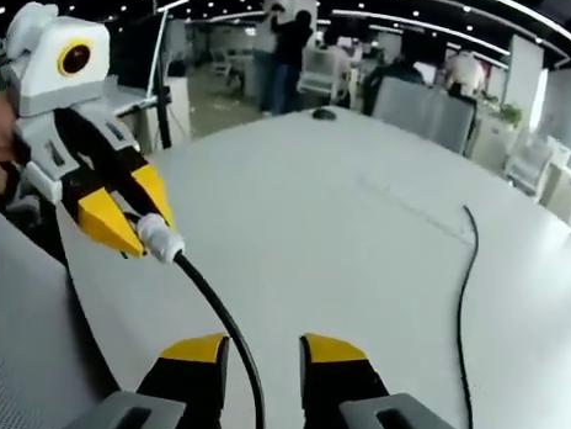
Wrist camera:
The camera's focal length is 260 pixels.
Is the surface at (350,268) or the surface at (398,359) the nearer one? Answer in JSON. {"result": "surface at (398,359)"}
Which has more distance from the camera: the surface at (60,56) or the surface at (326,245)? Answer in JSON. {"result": "surface at (326,245)"}
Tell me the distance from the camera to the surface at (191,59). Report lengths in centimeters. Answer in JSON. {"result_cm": 431}
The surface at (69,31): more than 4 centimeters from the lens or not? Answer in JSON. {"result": true}
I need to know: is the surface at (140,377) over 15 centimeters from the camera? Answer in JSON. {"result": true}
